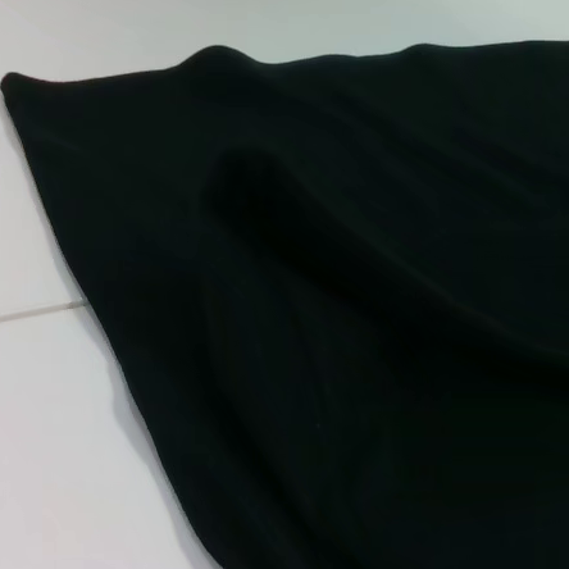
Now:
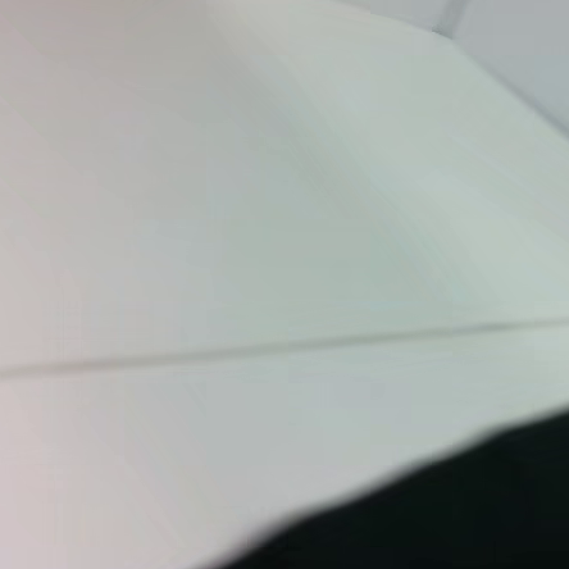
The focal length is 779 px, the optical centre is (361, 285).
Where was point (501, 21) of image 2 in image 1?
out of view
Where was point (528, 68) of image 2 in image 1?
out of view
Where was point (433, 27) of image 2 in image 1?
out of view
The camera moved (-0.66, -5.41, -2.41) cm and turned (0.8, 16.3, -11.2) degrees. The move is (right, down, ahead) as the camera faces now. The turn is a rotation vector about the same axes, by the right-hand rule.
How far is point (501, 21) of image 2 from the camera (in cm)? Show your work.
In image 1: out of view, so can't triangulate
Depth ≈ 107.3 cm
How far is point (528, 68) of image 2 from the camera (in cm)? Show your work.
In image 1: out of view, so can't triangulate
Depth ≈ 104.7 cm
